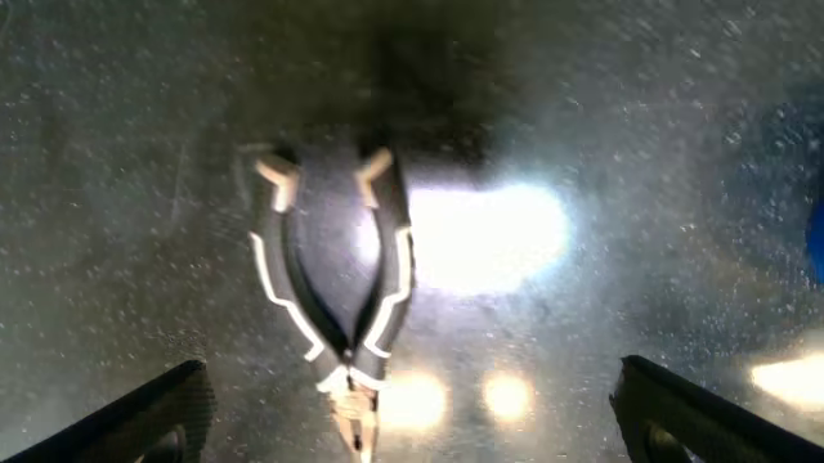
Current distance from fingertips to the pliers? About 7.7 cm.
